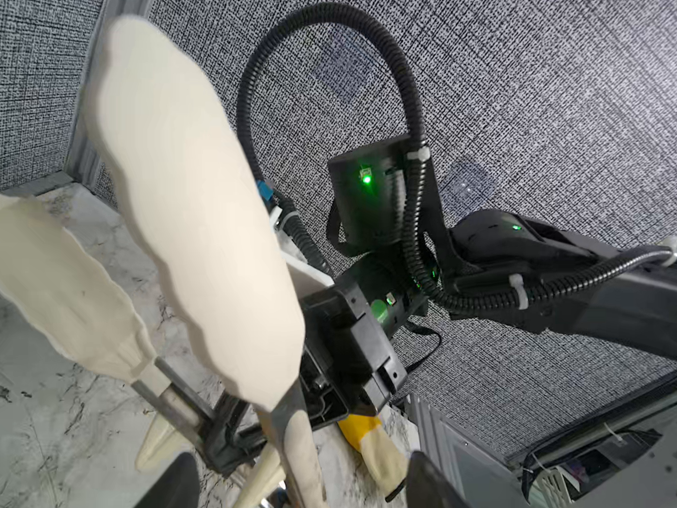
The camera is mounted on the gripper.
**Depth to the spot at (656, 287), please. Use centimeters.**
Depth: 23.3cm.

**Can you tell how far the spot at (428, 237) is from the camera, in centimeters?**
26.9cm from the camera.

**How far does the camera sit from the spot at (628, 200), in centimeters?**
The camera is 51.3cm from the spot at (628, 200).

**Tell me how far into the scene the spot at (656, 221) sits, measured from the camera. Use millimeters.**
It's 524mm away.

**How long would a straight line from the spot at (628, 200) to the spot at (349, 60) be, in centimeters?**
I'd say 41.8cm.

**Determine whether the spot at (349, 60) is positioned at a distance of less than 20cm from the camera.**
No

